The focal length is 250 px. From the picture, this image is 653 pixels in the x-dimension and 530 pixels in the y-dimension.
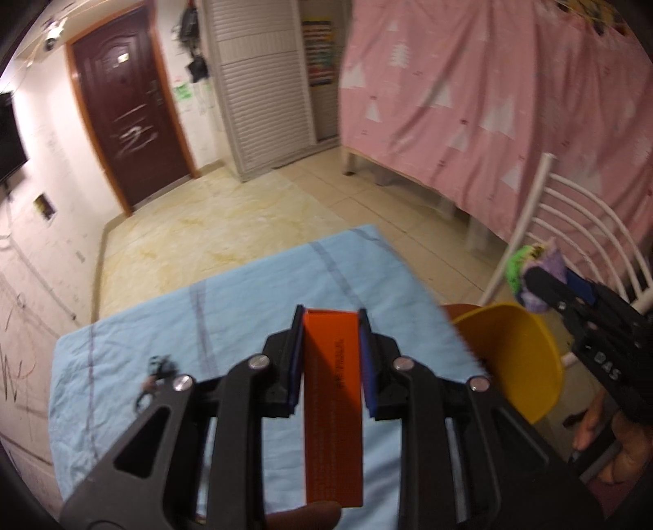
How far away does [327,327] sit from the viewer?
0.10 m

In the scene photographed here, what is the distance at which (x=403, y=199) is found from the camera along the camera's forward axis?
5.367ft

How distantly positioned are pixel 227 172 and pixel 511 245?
2346 mm

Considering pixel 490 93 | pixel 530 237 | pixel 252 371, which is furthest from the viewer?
pixel 490 93

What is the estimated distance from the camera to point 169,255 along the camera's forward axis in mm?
1461

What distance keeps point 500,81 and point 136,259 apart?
2473 mm

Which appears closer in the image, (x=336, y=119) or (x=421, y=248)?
(x=421, y=248)

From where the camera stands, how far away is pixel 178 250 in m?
1.48

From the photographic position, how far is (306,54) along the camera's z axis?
160.1 centimetres

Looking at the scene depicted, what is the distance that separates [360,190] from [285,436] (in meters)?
1.72

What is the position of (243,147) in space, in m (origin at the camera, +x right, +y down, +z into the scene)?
(-0.699, -0.892, 1.806)

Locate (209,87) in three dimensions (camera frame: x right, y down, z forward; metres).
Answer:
(-0.920, -1.298, 1.430)

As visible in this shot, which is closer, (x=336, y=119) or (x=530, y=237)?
(x=530, y=237)

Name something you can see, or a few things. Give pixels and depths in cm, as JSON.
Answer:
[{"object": "flat orange box", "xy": [333, 391], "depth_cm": 8.8}, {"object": "light blue tablecloth", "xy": [229, 310], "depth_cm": 26.1}, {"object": "purple cloth", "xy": [535, 302], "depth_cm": 13.7}, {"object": "yellow bin", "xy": [518, 363], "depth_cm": 34.8}]

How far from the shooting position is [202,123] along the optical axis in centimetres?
192.7

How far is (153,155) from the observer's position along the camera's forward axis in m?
1.81

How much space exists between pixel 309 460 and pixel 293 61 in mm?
2243

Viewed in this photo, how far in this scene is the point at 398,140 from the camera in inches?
52.50
